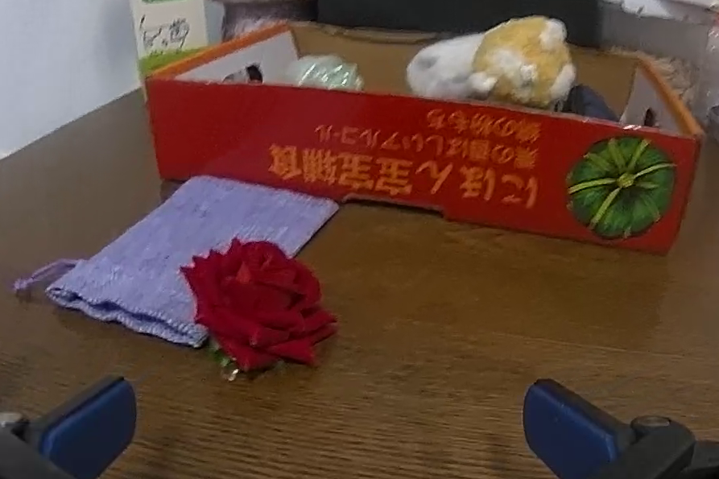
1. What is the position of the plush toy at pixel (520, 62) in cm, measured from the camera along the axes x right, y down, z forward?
[11.2, -10.5, 33.1]
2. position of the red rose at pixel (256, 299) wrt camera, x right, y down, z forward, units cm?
[-2.8, 2.2, 22.1]
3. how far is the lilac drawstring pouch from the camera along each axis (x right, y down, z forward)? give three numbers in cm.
[-9.1, 2.0, 26.7]
